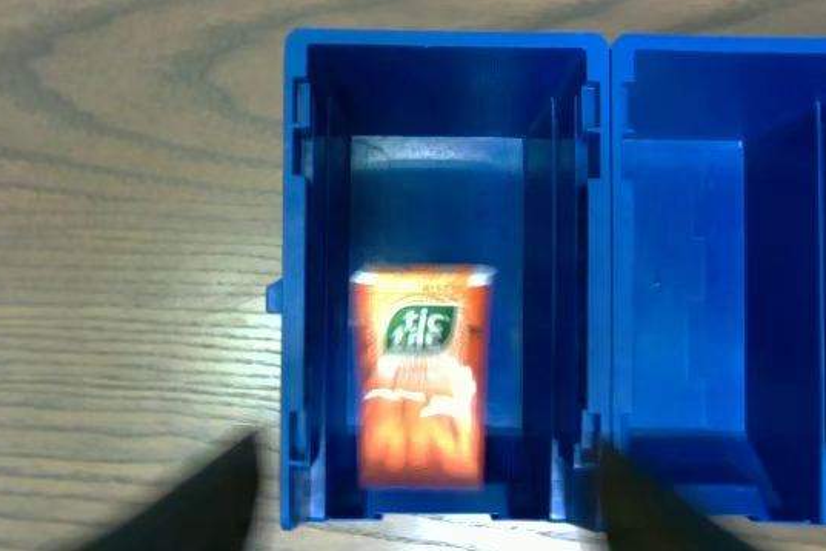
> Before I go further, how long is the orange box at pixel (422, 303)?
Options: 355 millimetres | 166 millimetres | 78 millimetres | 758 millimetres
78 millimetres
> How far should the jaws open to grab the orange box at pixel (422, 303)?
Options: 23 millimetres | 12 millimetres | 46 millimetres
46 millimetres
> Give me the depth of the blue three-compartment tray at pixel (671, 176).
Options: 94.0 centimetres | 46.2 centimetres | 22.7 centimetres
22.7 centimetres
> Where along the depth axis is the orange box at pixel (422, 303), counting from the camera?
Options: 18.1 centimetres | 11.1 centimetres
18.1 centimetres
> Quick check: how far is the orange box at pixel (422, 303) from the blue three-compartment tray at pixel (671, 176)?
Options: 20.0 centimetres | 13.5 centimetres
13.5 centimetres
